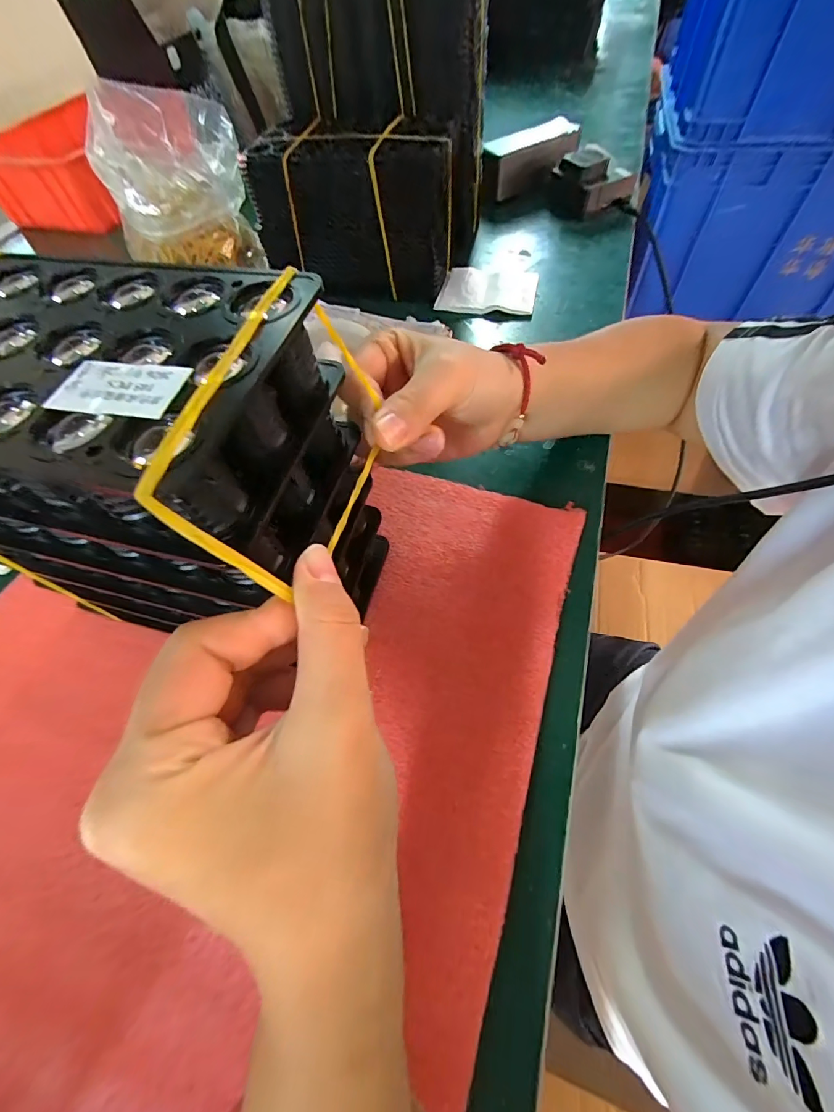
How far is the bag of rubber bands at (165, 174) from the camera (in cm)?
44.4
